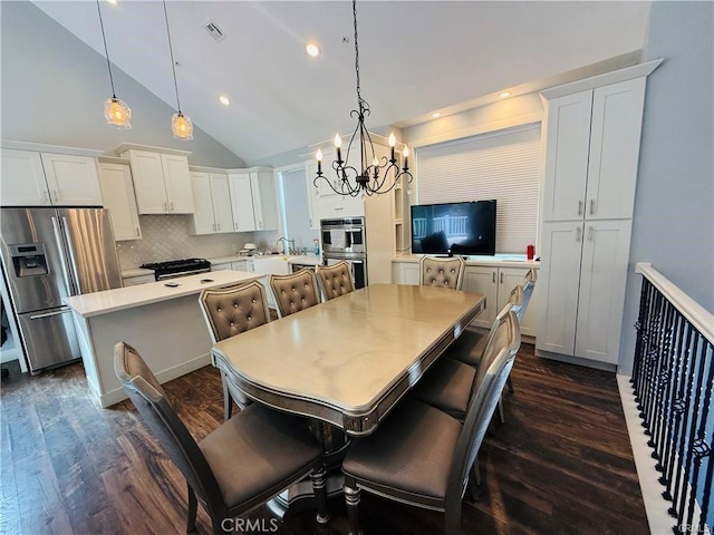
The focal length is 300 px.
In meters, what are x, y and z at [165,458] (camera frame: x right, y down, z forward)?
(-1.26, 1.26, 1.96)

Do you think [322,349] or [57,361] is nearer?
[322,349]

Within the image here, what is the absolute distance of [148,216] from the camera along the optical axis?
15.5 feet

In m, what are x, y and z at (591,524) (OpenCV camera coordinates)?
(1.12, 1.23, 1.41)

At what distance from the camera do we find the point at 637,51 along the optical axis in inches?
98.0

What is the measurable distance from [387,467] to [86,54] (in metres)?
6.15

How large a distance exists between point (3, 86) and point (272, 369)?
519 centimetres

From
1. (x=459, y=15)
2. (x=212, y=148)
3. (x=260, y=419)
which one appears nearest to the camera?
(x=260, y=419)

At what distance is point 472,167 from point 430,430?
3.41 metres

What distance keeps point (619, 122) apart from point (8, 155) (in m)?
5.88

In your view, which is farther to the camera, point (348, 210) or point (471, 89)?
point (348, 210)

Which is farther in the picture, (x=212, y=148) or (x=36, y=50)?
(x=212, y=148)

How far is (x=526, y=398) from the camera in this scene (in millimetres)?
2395

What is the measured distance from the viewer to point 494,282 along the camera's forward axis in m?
3.40

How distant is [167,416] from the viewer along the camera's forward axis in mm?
1008

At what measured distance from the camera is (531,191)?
11.4 ft

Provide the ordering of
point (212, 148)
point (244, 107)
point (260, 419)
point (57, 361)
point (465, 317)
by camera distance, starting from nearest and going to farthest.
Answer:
point (260, 419)
point (465, 317)
point (57, 361)
point (244, 107)
point (212, 148)

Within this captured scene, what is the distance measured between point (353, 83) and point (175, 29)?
83.5 inches

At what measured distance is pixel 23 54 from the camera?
3.68 meters

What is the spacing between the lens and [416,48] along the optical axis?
9.33 feet

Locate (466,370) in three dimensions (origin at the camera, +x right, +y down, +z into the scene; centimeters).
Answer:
(71, 66, 190)

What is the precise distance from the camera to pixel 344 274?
9.84 feet

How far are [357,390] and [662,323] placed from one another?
80.4 inches
